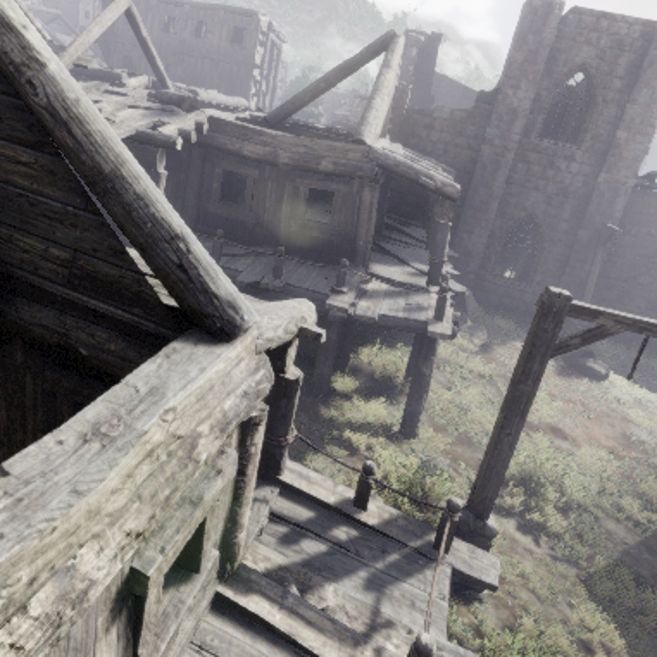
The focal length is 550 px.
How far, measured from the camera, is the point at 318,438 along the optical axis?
11.5m

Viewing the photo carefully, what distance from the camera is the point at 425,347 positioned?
1260 cm

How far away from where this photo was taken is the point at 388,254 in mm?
16800

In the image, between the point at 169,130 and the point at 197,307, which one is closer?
the point at 197,307

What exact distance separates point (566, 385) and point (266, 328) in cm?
1488

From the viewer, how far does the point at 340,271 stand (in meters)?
12.6

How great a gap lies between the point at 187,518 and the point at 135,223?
7.08 feet

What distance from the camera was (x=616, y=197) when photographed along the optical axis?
23.2 meters

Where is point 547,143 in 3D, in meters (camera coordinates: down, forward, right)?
(-7.61, 23.11, 8.81)

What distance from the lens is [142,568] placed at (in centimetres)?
342

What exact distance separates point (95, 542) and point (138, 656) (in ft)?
5.36

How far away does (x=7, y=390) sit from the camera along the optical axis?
5325mm

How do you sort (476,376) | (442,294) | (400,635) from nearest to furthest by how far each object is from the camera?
(400,635), (442,294), (476,376)

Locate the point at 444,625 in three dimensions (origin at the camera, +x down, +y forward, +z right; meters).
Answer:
(3.30, 6.65, 1.25)

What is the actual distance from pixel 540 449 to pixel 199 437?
1231 cm

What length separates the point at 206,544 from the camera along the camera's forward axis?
4.68 metres

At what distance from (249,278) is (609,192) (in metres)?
17.4

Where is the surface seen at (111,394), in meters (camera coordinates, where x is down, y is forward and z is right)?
(0.38, 3.21, -1.31)

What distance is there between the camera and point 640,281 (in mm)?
24540

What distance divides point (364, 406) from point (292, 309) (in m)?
8.21

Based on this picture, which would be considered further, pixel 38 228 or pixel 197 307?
pixel 38 228

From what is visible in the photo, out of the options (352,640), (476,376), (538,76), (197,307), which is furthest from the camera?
(538,76)

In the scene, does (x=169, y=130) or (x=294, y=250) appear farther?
(x=294, y=250)
